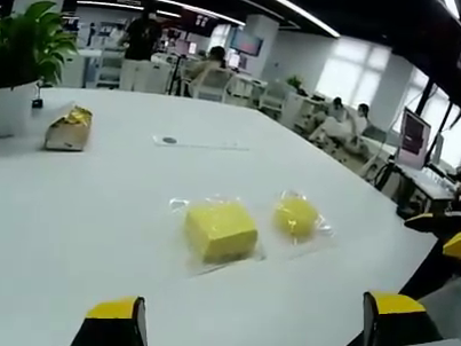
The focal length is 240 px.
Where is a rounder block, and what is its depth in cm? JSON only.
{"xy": [296, 215], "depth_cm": 42.4}
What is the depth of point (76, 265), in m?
0.222
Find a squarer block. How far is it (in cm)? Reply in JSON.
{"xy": [220, 229], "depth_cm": 32.0}
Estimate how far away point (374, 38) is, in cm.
430.8
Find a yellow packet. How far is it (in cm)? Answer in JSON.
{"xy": [70, 128], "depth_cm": 39.1}
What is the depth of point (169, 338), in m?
0.201
